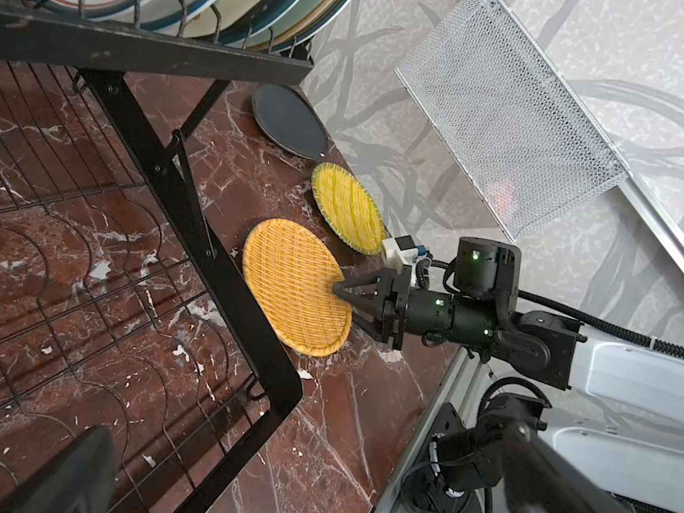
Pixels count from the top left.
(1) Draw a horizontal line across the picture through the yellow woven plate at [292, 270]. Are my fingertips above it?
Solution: no
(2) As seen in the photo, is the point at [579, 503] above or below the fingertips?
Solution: below
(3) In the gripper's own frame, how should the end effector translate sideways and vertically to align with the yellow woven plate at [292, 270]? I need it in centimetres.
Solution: 2 centimetres left, 20 centimetres down
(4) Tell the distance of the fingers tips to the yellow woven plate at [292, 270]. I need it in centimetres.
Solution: roughly 43 centimetres
